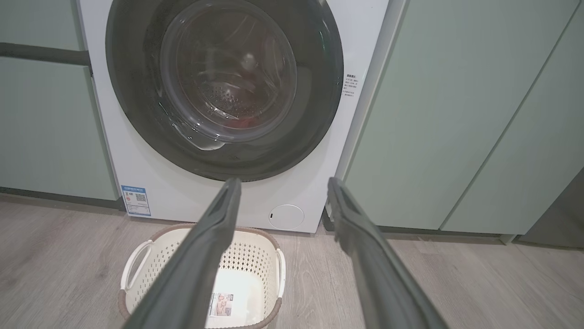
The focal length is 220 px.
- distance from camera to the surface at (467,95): 0.546 m
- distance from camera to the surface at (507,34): 0.482 m
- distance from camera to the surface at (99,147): 0.568 m
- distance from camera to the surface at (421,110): 0.557 m
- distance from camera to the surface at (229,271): 0.601 m
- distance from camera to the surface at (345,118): 0.549 m
